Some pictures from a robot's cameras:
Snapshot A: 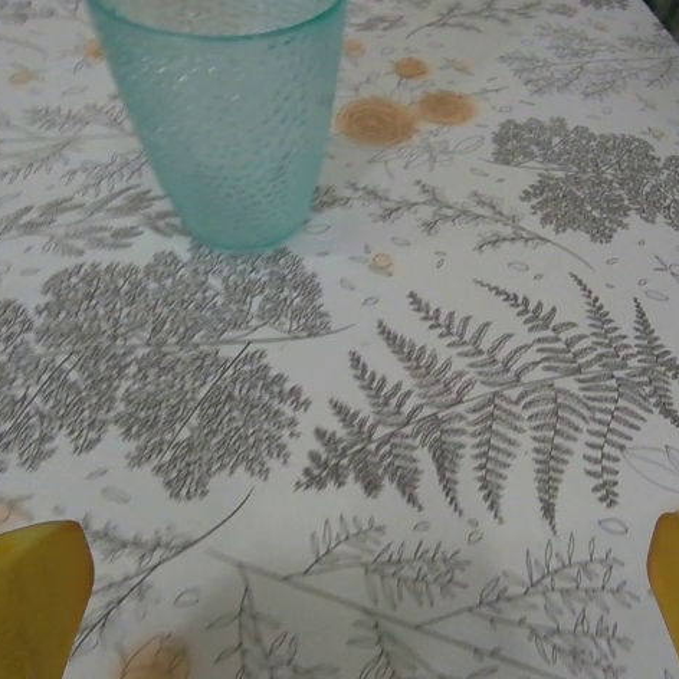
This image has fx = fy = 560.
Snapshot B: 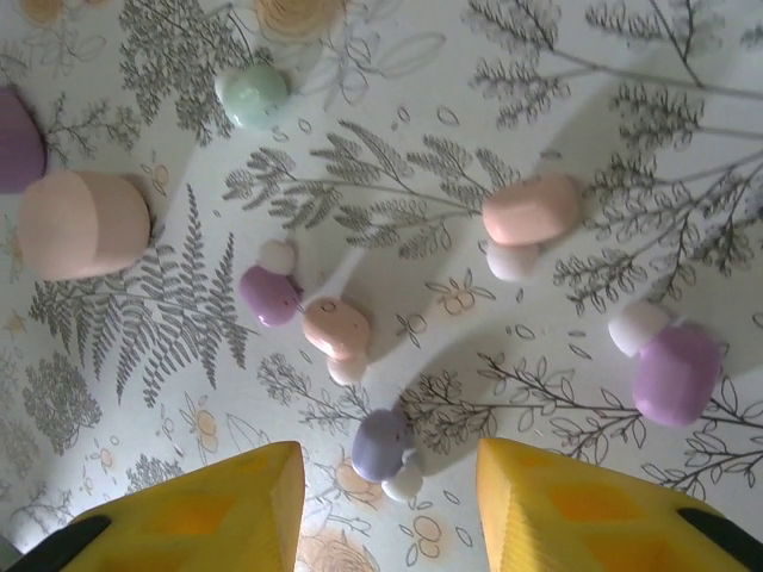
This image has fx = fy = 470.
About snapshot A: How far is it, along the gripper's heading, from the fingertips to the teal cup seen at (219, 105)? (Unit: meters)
approx. 0.105 m

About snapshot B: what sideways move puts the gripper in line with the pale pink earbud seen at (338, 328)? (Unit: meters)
left by 0.014 m

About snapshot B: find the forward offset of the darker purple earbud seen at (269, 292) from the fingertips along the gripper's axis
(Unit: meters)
approx. 0.062 m

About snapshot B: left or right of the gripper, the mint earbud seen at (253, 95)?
left

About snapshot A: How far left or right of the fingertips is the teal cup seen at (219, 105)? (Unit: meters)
left by 0.042 m

